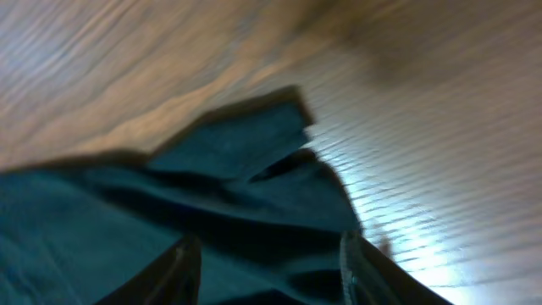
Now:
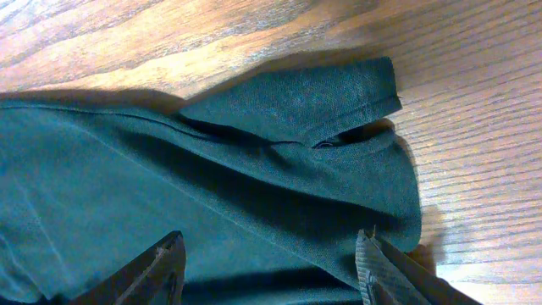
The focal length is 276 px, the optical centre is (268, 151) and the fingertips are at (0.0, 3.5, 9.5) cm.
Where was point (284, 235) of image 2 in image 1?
[242, 261]
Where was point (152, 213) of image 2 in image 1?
[140, 251]
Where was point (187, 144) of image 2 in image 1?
[155, 191]
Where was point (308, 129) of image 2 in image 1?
[242, 166]
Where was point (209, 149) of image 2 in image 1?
[172, 193]
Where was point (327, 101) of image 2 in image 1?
[250, 142]
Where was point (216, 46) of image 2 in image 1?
[164, 107]
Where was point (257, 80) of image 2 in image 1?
[196, 131]
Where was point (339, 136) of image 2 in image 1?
[268, 169]
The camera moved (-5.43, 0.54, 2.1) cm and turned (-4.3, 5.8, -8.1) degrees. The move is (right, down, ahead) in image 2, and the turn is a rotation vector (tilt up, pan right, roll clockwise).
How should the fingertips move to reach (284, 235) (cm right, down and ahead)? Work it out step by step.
Same point in image 1: (242, 261)
Lens distortion: small
Without the rotation = (242, 261) rotated by (4.3, -5.8, 8.1) degrees = (201, 233)
Parallax in x = 201 - 284 = -83 px
Pixels from centre = 201 - 268 = -67 px
Depth = (focal length × move right - pixels from centre × move ahead) / parallax = (276 × (-5.43) - (-67) × 2.1) / (-83) = (-1498.68 - (-140.7)) / (-83) = -1357.98 / (-83) = 16.4 cm
Right of the camera = (x - centre x) × depth / focal length = (284 - 268) × 16.4 / 276 = 1.0 cm
Down from the camera = (y - centre y) × depth / focal length = (235 - 151) × 16.4 / 276 = 5.0 cm
From the fingertips = (right, down, depth) - fingertips = (1.0, 5.0, 16.4) - (0.0, 3.5, 9.5) = (1.0, 1.5, 6.9) cm
Between the fingers? no
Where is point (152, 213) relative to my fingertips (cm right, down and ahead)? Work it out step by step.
Same point in image 1: (140, 251)
Lens distortion: small
Without the rotation = (140, 251) rotated by (4.3, -5.8, 8.1) degrees = (96, 212)
Parallax in x = 96 - 152 = -56 px
Pixels from centre = 96 - 268 = -172 px
Depth = (focal length × move right - pixels from centre × move ahead) / parallax = (276 × (-5.43) - (-172) × 2.1) / (-56) = (-1498.68 - (-361.2)) / (-56) = -1137.48 / (-56) = 20.3 cm
Right of the camera = (x - centre x) × depth / focal length = (152 - 268) × 20.3 / 276 = -8.5 cm
Down from the camera = (y - centre y) × depth / focal length = (213 - 151) × 20.3 / 276 = 4.6 cm
From the fingertips = (right, down, depth) - fingertips = (-8.5, 4.6, 20.3) - (0.0, 3.5, 9.5) = (-8.5, 1.1, 10.8) cm
Between the fingers? no
